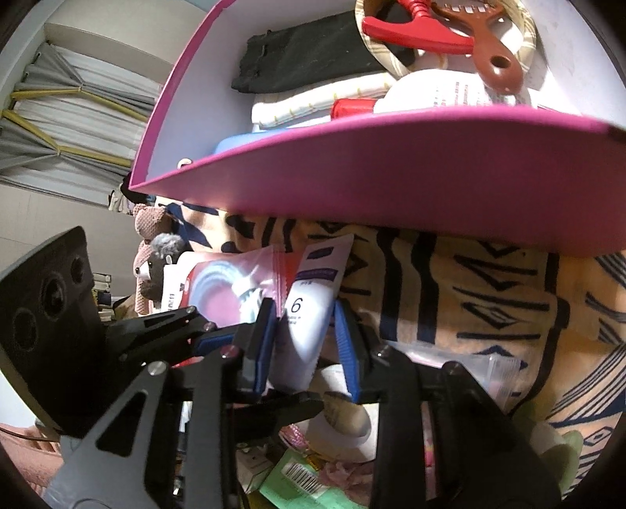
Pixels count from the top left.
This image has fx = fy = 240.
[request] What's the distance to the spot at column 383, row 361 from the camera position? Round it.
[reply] about 7 cm
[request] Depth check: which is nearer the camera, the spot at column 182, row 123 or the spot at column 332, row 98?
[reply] the spot at column 332, row 98
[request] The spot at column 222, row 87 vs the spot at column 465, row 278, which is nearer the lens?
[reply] the spot at column 465, row 278
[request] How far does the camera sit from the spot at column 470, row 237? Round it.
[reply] about 10 cm
